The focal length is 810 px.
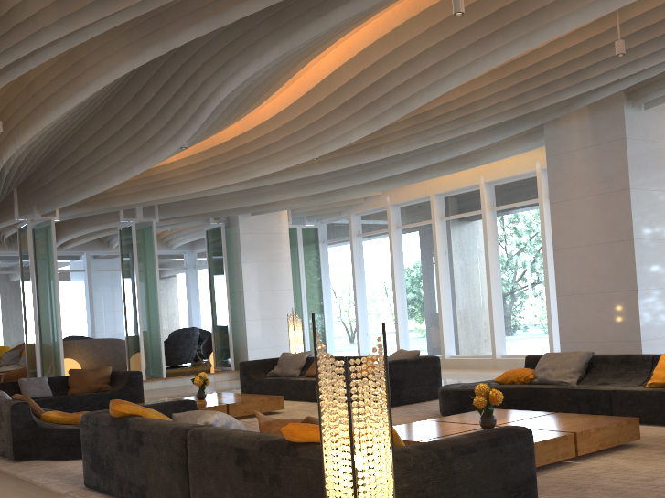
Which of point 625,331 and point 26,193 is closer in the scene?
point 625,331

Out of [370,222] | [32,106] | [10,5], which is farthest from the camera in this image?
[370,222]

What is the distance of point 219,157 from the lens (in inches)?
517

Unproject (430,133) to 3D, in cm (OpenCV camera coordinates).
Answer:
(136, -159, 1128)

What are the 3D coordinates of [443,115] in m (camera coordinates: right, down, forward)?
(1.48, -1.78, 10.90)

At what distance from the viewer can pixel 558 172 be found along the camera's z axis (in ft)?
35.1

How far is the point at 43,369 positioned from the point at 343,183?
22.8ft

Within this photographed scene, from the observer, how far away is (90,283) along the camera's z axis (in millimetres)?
23200

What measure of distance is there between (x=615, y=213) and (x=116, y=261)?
17063 millimetres

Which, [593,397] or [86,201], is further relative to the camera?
[86,201]

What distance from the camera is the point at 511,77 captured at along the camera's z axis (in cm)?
957

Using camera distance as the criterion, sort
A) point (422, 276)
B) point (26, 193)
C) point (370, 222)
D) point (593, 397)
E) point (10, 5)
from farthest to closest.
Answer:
1. point (370, 222)
2. point (422, 276)
3. point (26, 193)
4. point (593, 397)
5. point (10, 5)

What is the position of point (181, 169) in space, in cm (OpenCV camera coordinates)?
(-251, -132, 1388)

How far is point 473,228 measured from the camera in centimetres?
1563

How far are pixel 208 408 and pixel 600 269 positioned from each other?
5.18 meters

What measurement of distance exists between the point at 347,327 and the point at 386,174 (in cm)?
597

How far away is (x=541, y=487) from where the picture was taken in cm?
494

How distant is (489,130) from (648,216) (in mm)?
2629

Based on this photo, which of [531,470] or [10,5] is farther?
[10,5]

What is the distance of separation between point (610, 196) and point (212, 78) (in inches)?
199

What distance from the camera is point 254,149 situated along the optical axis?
1230 cm

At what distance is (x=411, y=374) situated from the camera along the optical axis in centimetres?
1011

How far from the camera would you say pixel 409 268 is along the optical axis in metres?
17.2
